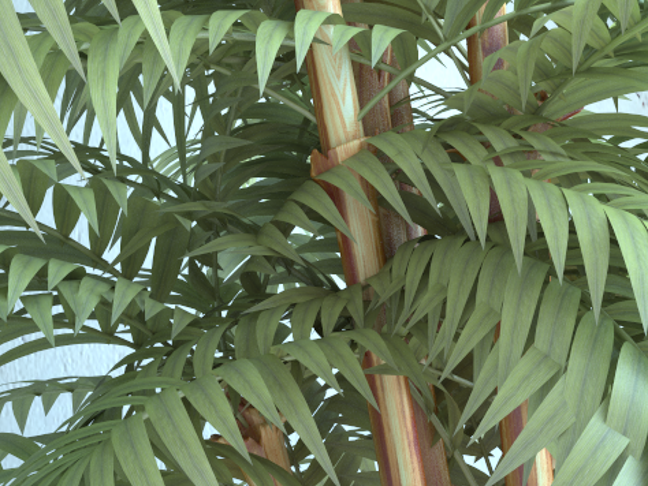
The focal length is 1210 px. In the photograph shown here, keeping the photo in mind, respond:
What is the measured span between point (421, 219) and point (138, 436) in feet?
0.85

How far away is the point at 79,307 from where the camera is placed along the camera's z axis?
1.85ft

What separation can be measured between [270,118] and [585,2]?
1.18ft

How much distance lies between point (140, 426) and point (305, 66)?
0.83 feet

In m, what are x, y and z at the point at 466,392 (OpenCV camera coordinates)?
(0.08, 0.08, 0.70)

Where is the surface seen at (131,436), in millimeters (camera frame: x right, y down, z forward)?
(-79, 79, 506)

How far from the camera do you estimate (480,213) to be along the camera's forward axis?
53 cm

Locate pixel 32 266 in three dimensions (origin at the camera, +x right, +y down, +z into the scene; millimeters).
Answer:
(-133, 11, 556)

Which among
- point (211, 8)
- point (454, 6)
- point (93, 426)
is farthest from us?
point (211, 8)

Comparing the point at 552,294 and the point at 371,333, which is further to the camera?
the point at 371,333

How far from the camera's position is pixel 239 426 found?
73cm

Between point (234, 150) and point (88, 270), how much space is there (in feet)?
3.25

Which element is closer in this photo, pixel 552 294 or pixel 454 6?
pixel 552 294

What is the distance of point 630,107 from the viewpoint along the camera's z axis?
1881mm

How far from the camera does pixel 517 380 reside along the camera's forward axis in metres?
0.48

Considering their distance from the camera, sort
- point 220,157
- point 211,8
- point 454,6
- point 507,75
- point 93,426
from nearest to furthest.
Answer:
point 93,426 < point 507,75 < point 454,6 < point 220,157 < point 211,8

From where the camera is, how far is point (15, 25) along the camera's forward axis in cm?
44

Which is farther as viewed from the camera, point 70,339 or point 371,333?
point 70,339

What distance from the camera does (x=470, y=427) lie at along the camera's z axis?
76 centimetres

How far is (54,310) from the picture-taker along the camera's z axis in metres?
1.69

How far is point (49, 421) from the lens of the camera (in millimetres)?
1686

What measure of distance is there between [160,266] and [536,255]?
22 centimetres

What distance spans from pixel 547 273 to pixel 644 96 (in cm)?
139
